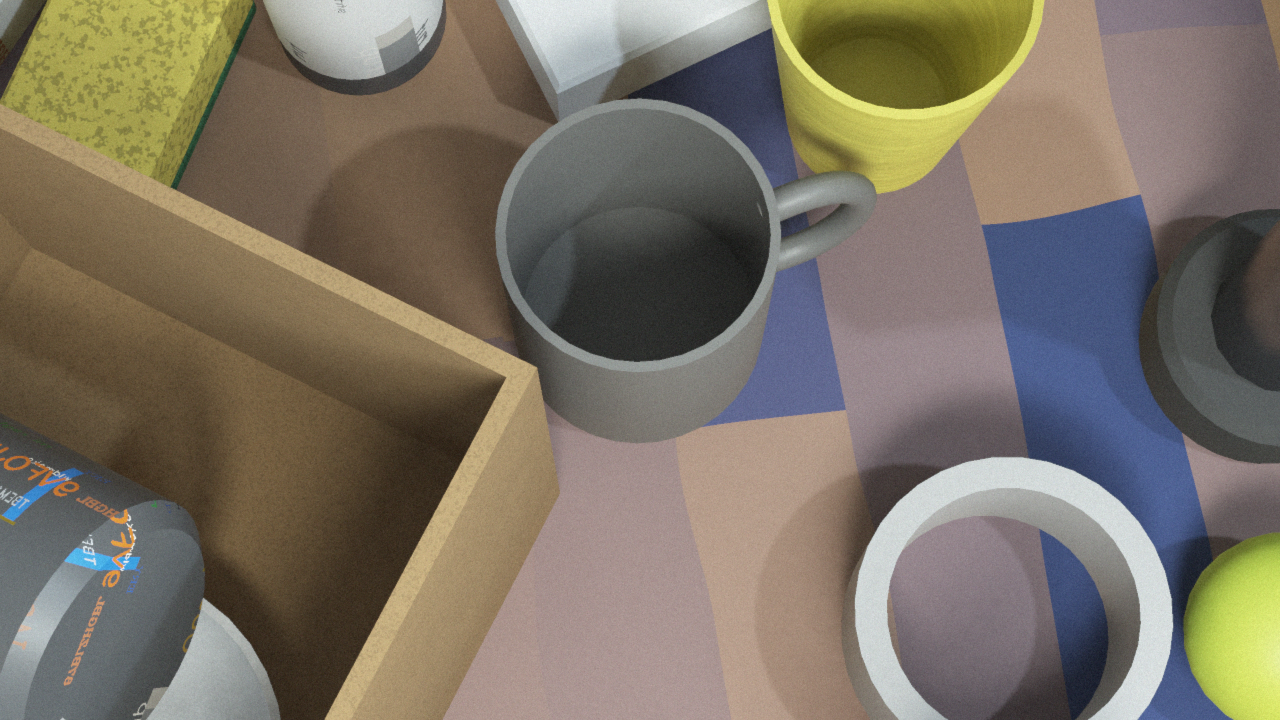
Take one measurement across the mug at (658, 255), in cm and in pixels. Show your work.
True size ≈ 8.9 cm
Endpoints: (523, 155), (762, 333)
Size in the image = √((762 − 523)² + (333 − 155)²) = 298 px
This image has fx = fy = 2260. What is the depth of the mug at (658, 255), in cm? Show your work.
Depth = focal length × true size ÷ size in the image = 2260 × 8.9 ÷ 298 = 67.5 cm
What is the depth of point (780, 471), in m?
0.736
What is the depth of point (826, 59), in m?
0.767
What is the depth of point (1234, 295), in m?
0.685
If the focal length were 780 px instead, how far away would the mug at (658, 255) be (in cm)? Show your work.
Depth = focal length × true size ÷ size in the image = 780 × 8.9 ÷ 298 = 23.3 cm
